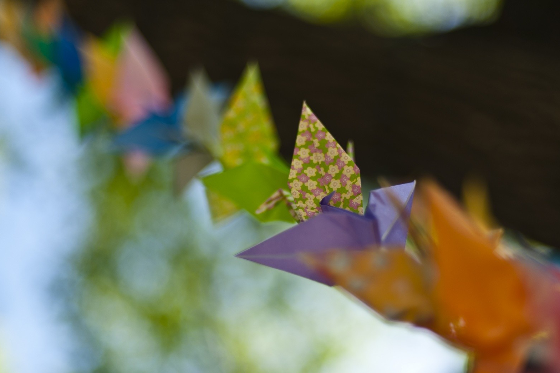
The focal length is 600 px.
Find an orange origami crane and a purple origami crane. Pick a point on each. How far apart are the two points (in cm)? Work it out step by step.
Orange origami crane: pixel (449, 294), depth ≈ 18.4 cm
Purple origami crane: pixel (339, 232), depth ≈ 19.0 cm
Offset in the image plane ≈ 3.9 cm
Depth offset = 19.0 − 18.4 = 0.6 cm
Total distance = √(offset in the image plane² + depth offset²) = √(3.9² + 0.6²) = 3.9 cm
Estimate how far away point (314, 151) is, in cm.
19.9
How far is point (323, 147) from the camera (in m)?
0.200
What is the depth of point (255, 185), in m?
0.225
